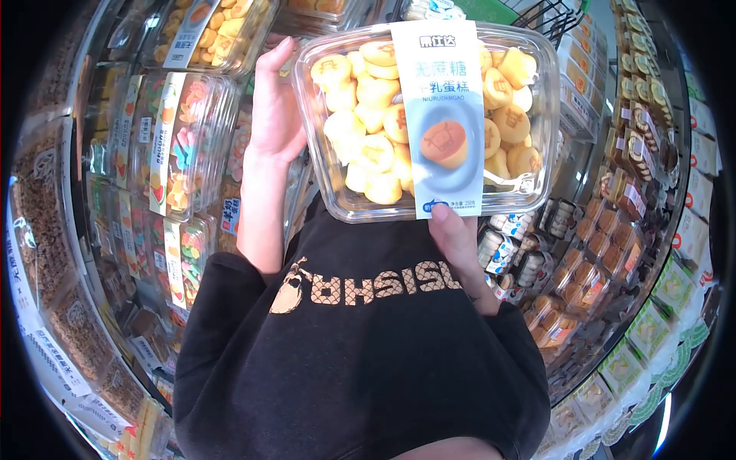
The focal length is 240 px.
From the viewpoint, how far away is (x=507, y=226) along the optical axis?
74.6 centimetres

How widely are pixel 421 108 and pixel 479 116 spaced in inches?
1.76

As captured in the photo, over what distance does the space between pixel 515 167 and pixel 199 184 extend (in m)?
0.408

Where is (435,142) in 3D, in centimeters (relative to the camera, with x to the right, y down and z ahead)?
(5.1, -6.7, 16.7)

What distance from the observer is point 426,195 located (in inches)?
7.72

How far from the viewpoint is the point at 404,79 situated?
0.141 meters

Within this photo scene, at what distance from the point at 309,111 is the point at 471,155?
5.31 inches

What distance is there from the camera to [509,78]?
0.135m

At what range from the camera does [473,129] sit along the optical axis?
0.507 ft

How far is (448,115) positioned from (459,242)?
0.114 metres

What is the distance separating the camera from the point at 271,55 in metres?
0.118

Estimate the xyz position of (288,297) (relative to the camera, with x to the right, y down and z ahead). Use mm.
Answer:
(-74, 61, 199)

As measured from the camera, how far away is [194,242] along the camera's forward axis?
12.89 inches

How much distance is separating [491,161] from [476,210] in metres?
0.046

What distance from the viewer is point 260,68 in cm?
12.3

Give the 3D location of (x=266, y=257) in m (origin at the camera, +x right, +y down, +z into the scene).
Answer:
(-0.131, 0.035, 0.277)

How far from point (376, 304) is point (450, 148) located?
0.495 ft

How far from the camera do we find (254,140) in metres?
0.176
